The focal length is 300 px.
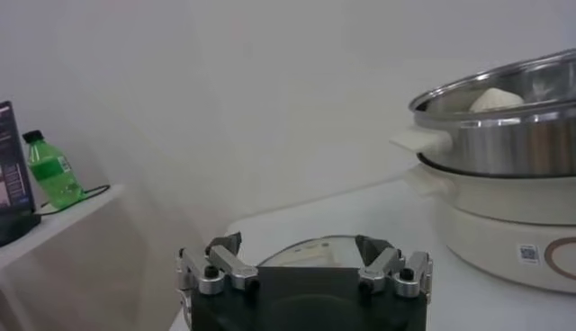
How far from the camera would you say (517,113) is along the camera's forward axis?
0.920 ft

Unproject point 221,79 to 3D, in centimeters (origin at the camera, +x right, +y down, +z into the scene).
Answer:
(-16.0, -20.6, 69.8)

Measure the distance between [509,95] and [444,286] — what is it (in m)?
0.296

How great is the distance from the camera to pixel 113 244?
2.921 ft

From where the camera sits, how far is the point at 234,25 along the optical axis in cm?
65.5

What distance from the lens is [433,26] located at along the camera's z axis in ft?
1.995

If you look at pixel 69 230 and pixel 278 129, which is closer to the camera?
pixel 278 129

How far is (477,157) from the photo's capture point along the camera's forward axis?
1.061 ft

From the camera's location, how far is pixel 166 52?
2.269ft

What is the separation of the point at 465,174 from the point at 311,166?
43.0 centimetres

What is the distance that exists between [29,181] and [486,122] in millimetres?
871

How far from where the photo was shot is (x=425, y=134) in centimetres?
36.4

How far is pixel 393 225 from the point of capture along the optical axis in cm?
55.3

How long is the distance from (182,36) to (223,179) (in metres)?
0.357

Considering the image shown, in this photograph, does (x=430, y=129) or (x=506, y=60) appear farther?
(x=506, y=60)

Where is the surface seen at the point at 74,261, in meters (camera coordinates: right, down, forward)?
(-0.683, 0.300, 0.929)

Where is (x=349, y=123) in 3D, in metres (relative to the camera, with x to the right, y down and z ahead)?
(0.141, -0.101, 0.697)

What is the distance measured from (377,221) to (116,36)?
724 millimetres

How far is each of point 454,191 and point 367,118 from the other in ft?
1.158

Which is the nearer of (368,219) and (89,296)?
(368,219)

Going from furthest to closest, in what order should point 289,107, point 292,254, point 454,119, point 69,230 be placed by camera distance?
1. point 69,230
2. point 289,107
3. point 292,254
4. point 454,119

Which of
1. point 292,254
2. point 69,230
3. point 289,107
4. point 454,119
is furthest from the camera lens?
point 69,230

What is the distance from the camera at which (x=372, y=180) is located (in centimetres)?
73.6
